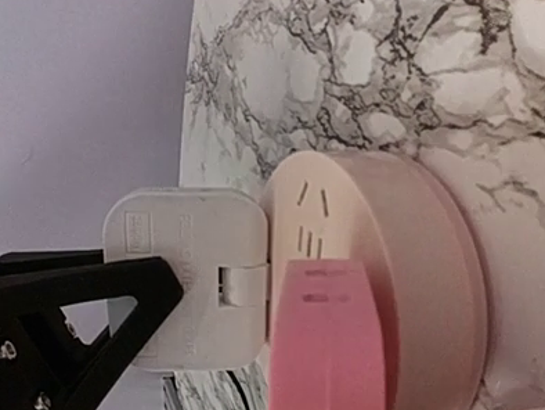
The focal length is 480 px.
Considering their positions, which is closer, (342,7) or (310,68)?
(342,7)

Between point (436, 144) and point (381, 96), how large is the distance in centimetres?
3.3

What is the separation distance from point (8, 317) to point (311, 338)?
11.2cm

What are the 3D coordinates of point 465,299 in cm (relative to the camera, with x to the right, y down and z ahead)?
(4.6, 2.2, 10.5)

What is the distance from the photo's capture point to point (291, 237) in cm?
14.6

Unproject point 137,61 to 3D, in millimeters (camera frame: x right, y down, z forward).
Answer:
(-146, -154, 486)

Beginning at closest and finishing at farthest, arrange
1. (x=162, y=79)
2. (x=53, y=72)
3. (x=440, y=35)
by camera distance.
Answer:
1. (x=440, y=35)
2. (x=53, y=72)
3. (x=162, y=79)

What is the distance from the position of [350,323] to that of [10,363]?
0.122 metres

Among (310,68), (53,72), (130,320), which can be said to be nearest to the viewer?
(130,320)

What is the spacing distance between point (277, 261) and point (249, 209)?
19mm

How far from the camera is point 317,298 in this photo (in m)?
0.079

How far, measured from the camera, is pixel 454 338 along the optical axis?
0.335 feet

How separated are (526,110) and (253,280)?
103mm

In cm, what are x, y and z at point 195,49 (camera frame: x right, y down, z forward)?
(-6.9, -13.7, 40.3)

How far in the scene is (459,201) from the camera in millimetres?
122

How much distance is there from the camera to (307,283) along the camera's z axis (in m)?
0.085

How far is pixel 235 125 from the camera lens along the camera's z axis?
295 mm

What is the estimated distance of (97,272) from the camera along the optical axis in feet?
0.480

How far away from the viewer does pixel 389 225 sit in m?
0.106

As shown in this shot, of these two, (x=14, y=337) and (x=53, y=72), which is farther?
(x=53, y=72)

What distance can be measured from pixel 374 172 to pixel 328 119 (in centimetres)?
7.4

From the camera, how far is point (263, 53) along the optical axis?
25.4 centimetres

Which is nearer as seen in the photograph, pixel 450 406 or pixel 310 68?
pixel 450 406
